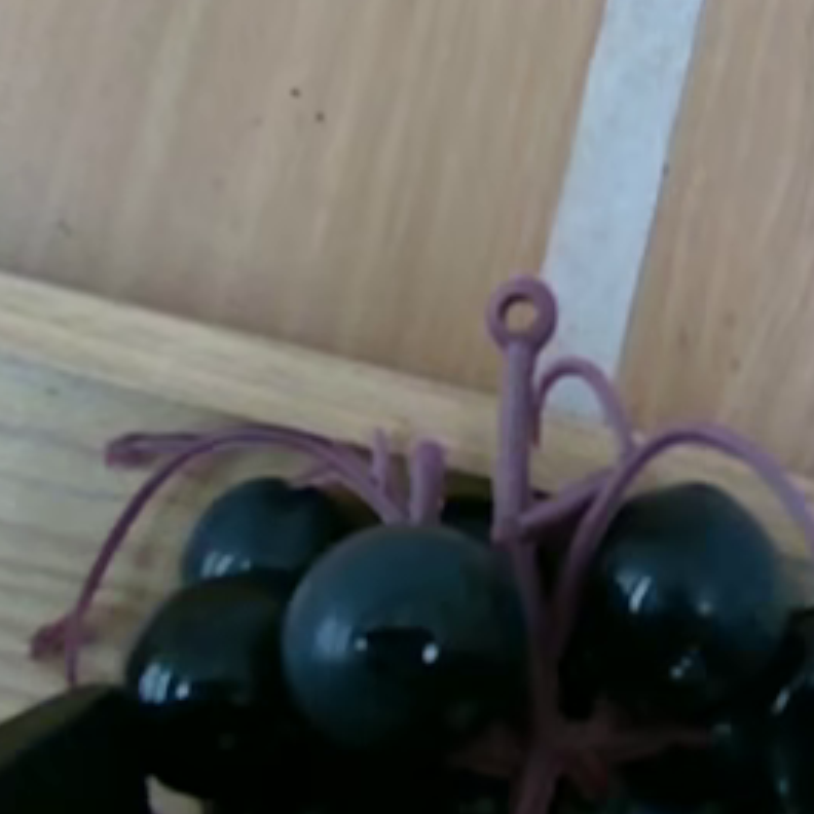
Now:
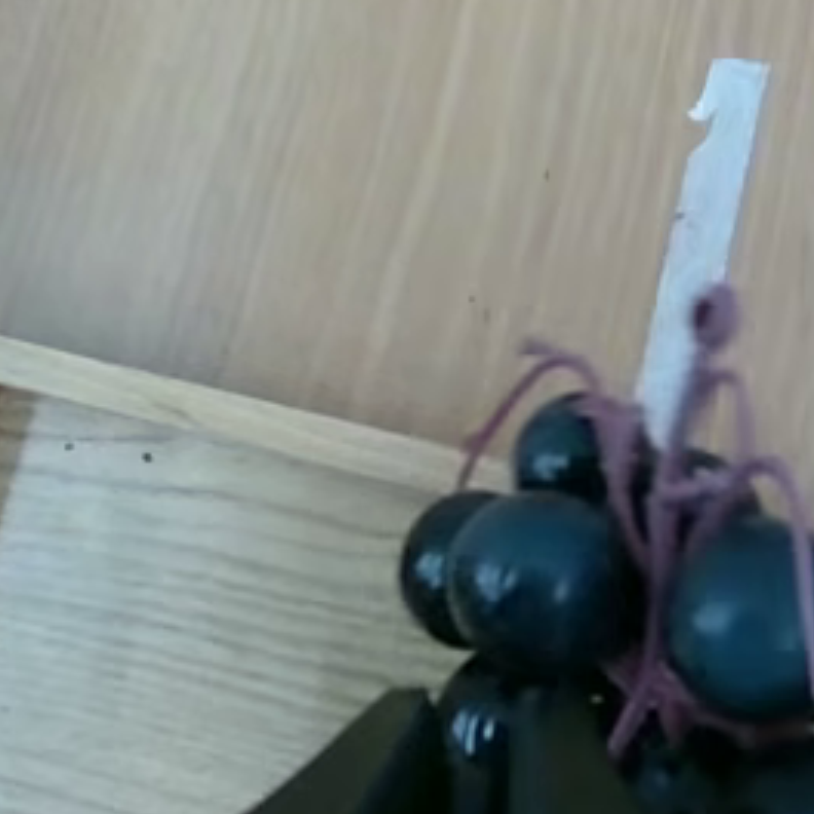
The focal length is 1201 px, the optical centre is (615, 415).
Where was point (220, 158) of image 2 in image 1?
out of view
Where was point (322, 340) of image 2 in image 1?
[60, 156]
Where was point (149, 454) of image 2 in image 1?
out of view
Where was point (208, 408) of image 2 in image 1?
out of view
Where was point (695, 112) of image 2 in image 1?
out of view
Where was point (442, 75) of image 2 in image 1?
out of view
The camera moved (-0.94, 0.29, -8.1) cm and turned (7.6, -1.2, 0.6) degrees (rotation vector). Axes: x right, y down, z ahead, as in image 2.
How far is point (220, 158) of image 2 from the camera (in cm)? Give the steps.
Match in image 1: out of view, so can't triangulate
Estimated depth ≈ 23.9 cm
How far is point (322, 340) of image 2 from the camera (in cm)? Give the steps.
Match in image 1: (60, 156)
Lens distortion: small
Without the rotation = (60, 156) rotated by (-7.6, 1.2, -0.6) degrees = (99, 326)
Disparity in x = 99 - 322 = -223 px
Pixels from centre = 99 - 615 = -516 px
Depth = (focal length · move right - pixels from centre · move ahead) / disparity = (1201 · (-0.94) - (-516) · (-8.1)) / (-223) = (-1128.94 - 4179.6) / (-223) = -5308.54 / (-223) = 23.8 cm
